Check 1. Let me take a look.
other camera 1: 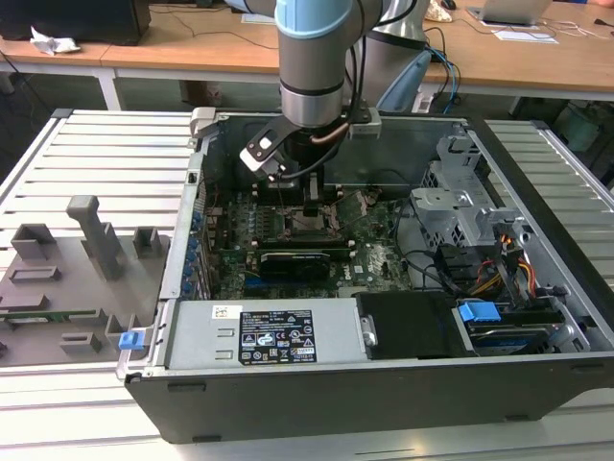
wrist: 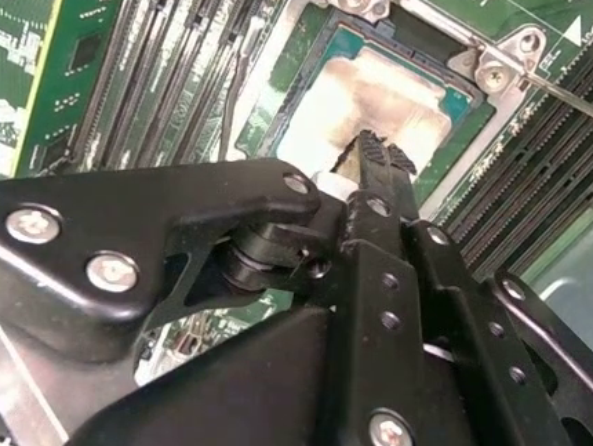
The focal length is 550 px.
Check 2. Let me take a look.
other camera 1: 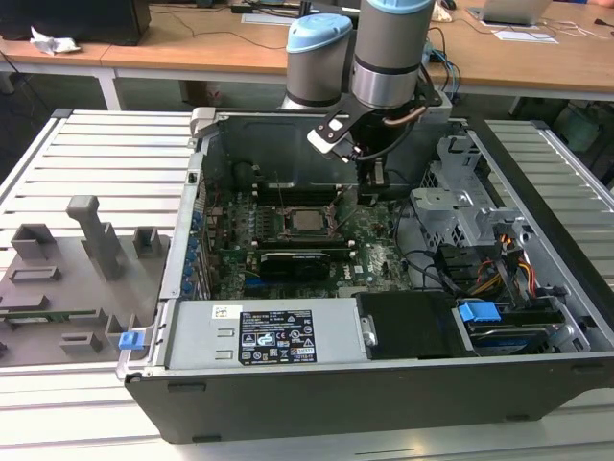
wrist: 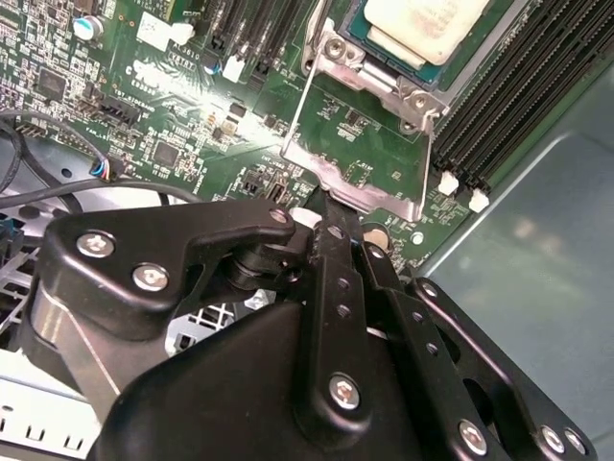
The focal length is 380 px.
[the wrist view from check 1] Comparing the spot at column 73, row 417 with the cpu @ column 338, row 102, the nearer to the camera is the spot at column 73, row 417.
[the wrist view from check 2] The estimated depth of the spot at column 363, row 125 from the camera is 7.4 inches.
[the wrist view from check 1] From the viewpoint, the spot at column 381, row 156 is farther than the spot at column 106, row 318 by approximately 3.3 inches.
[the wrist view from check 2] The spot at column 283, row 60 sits 6.7 inches from the camera.
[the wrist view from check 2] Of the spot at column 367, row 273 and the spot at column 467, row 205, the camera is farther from the spot at column 467, row 205.
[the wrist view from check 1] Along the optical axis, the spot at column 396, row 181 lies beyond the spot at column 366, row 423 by 3.2 inches.
